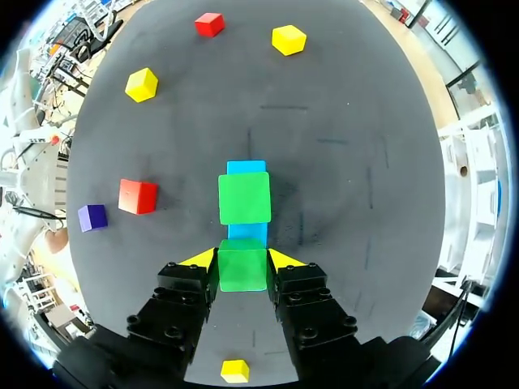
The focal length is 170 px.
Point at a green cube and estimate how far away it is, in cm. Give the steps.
Position in the image: (244, 192)
Edge pixels: (218, 200), (269, 197)
Size in pixels = sqrt((269 - 218)**2 + (200 - 197)**2) = 51 px
Physical size ~ 3.0 cm
Distance = focal length * physical size / size in pixels = 170 * 3.0 / 51 = 10.0 cm
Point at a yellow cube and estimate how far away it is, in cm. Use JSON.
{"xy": [141, 87], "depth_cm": 14.5}
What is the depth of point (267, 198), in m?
0.099
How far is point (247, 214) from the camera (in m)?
0.098
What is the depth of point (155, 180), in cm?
16.4
